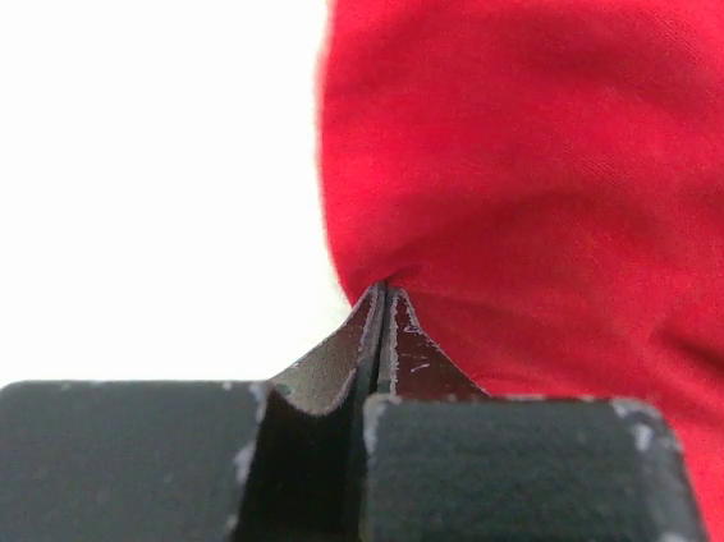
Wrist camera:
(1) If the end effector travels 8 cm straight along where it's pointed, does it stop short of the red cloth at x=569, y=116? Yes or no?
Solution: No.
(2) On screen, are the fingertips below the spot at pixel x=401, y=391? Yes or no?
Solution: No.
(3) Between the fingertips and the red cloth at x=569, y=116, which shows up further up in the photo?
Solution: The red cloth at x=569, y=116.
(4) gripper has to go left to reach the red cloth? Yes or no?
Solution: No.
